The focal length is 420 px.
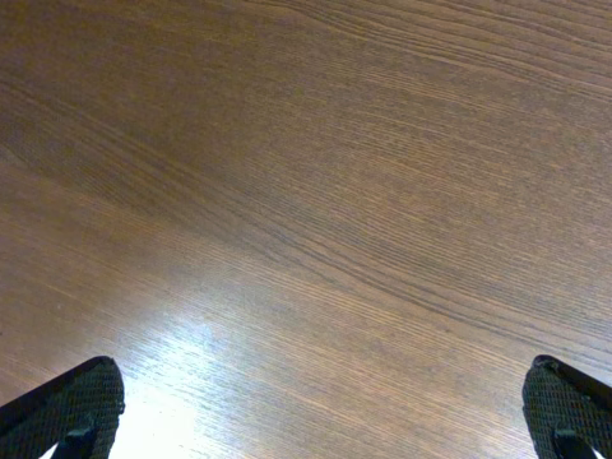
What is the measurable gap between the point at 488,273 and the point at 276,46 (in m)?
0.22

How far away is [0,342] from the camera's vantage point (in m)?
0.42

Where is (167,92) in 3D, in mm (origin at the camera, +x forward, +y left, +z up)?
(326, 107, 106)

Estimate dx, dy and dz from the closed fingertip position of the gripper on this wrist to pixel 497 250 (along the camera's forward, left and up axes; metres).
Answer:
(0.176, -0.125, 0.020)

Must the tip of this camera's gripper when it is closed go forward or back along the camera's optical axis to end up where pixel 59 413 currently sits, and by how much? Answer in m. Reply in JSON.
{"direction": "back", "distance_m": 0.019}

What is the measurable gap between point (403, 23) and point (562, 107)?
0.377ft

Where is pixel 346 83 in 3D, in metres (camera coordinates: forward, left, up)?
(0.285, -0.028, 0.101)

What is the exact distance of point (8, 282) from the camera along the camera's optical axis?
404mm

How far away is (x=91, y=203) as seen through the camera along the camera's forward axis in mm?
363

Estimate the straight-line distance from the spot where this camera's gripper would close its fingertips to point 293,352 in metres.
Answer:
0.24

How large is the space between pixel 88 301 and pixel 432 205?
0.31 m

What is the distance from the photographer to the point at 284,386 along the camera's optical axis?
13.13 inches

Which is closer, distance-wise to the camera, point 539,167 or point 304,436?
point 539,167

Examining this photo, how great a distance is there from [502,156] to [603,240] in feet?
0.27

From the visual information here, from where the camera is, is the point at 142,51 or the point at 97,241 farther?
the point at 97,241

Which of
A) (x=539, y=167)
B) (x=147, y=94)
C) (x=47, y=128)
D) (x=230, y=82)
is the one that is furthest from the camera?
(x=47, y=128)

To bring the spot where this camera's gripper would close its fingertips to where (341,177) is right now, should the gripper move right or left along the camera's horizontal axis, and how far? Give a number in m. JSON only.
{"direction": "right", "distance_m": 0.021}

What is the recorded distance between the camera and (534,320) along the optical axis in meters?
0.27

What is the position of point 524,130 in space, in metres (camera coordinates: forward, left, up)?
(0.256, -0.140, 0.063)

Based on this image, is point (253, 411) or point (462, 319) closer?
point (462, 319)

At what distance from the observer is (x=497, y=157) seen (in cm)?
26.3

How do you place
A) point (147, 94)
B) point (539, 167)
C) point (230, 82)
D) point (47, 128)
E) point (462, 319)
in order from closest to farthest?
point (539, 167) → point (462, 319) → point (230, 82) → point (147, 94) → point (47, 128)

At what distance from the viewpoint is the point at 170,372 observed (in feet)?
1.20

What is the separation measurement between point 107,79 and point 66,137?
63 millimetres

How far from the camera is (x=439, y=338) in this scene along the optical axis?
0.29 m

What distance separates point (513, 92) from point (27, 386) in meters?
0.50

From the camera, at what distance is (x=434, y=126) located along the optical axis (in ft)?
0.89
